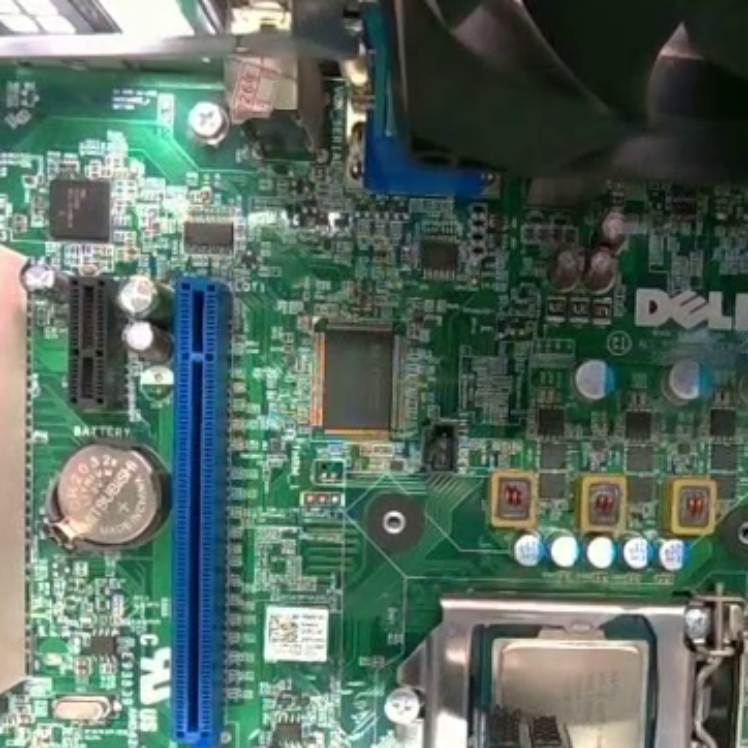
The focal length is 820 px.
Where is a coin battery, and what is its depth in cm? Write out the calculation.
Location: (104, 494)
Edges: (50, 493), (168, 493)
Span in pixels = 168 − 50 = 118 px
Real span ≈ 2.3 cm
Distance from the camera = focal length × real span / span in pixels = 820 × 2.3 / 118 = 16.0 cm
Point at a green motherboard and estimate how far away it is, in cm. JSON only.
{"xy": [453, 536], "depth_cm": 17.1}
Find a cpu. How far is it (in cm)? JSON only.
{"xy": [610, 691], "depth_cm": 16.9}
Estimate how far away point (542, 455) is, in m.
0.17
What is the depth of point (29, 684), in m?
0.17
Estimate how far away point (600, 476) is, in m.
0.17
